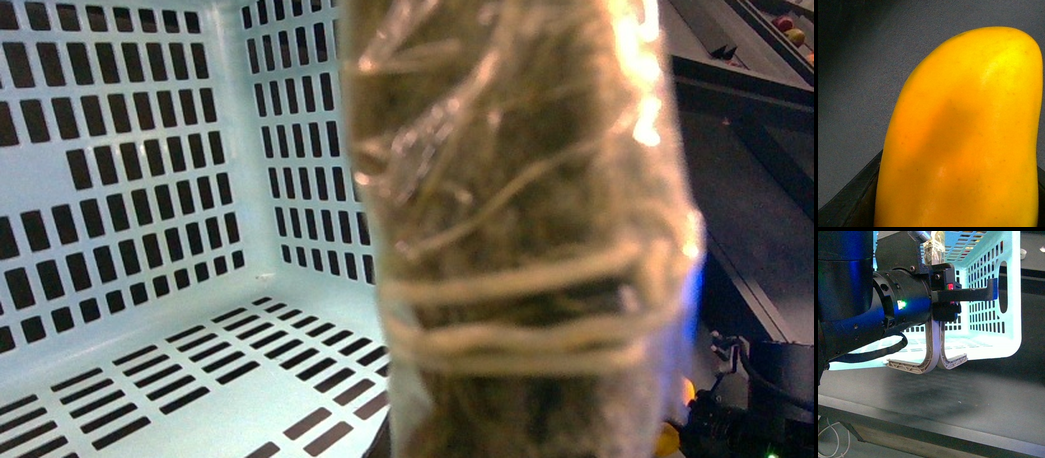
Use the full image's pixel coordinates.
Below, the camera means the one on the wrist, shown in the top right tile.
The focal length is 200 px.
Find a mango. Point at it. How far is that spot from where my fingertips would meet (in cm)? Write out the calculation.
Where the fingertips would meet: at (941, 154), depth ≈ 10.0 cm
Mango: at (966, 127), depth ≈ 6.1 cm
Ahead = object depth - fingertip depth = 6.1 - 10.0 = -3.9 cm
Right of the fingertips ≈ 0.4 cm
Down from the fingertips ≈ -1.7 cm
Distance = √(ahead² + right² + down²) = √((-3.9)² + 0.4² + (-1.7)²) = 4.3 cm
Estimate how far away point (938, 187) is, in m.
0.06
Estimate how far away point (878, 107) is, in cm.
12.4
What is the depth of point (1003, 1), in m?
0.12
